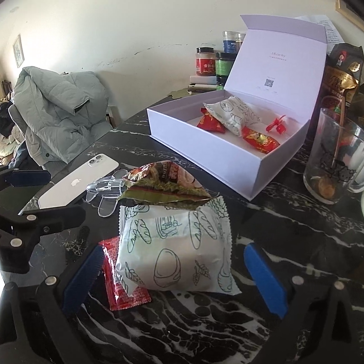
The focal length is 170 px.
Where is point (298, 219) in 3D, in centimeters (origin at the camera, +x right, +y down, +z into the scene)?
(13.9, 4.2, 16.7)

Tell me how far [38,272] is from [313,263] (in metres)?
0.31

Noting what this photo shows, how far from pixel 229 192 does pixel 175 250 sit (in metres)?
0.12

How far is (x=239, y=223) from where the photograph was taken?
0.17 metres

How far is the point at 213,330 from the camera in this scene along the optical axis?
97mm

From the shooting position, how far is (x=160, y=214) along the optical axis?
138mm

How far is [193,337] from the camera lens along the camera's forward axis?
0.308 ft

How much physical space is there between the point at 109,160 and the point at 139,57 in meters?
0.62

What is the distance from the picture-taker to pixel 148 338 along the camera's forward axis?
0.307ft

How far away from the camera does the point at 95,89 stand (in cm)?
71.2

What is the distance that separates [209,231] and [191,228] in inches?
0.54

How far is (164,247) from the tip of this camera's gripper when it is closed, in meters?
0.01

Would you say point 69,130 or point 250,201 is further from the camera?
point 69,130

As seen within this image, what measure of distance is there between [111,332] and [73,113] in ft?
2.65

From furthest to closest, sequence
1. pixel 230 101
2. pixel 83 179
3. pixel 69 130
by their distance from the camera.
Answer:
pixel 69 130 → pixel 230 101 → pixel 83 179

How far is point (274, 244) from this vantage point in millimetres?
150

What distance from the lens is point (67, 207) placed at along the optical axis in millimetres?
105

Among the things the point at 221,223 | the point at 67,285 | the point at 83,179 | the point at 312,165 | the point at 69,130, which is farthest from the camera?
the point at 69,130

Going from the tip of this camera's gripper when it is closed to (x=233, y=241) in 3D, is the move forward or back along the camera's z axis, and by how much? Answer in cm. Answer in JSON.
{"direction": "forward", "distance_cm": 3.2}

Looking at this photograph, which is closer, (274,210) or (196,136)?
(274,210)

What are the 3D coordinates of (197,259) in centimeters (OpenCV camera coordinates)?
(1.1, 5.2, 10.7)

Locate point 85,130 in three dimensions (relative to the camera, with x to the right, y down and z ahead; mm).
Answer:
(-472, -266, 736)

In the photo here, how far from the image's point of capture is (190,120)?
0.36 metres

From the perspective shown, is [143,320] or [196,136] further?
[196,136]

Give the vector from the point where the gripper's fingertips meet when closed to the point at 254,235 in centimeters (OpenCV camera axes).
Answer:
(8.0, 0.8, 3.4)

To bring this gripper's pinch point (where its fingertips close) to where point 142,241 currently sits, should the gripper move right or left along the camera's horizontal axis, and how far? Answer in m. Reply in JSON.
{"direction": "left", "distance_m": 0.024}

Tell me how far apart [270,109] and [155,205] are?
12.73 inches
